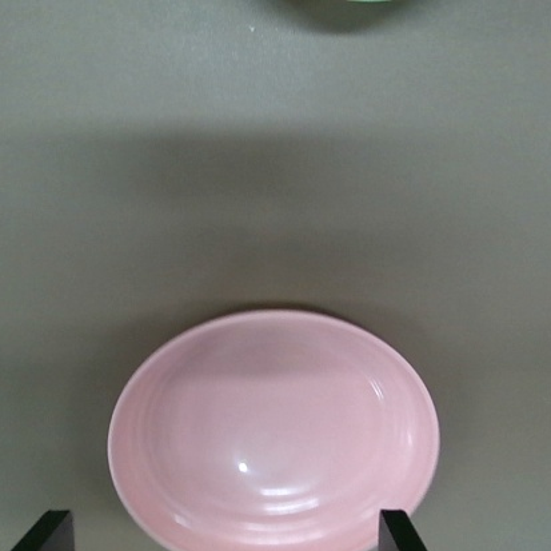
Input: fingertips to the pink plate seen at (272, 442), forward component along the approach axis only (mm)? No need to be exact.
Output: Still 165 mm.
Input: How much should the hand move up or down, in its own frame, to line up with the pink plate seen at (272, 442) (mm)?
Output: It's 27 mm down in the gripper's frame.
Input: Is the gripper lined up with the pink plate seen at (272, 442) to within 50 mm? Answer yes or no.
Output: Yes
